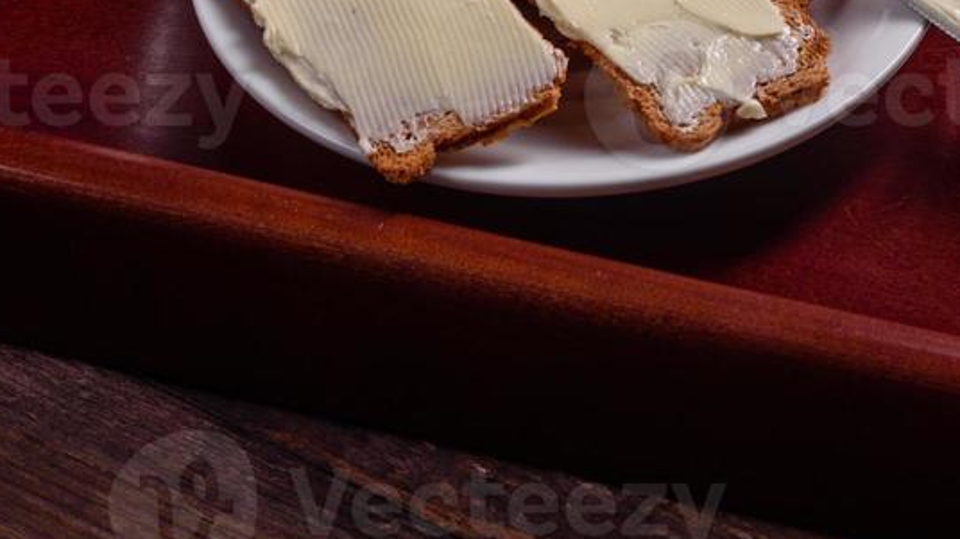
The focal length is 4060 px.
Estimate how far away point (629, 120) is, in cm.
74.4
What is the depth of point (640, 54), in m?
0.738
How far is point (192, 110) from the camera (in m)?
0.766
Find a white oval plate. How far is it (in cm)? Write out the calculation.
Position in the image: (593, 102)
Edge pixels: (246, 92), (925, 29)
Apparent span = sqrt((925 - 246)^2 + (92 - 29)^2) = 682 px
Real span ≈ 12.5 cm
Depth = focal length * real span / apparent span = 4060 * 12.5 / 682 = 74.4 cm
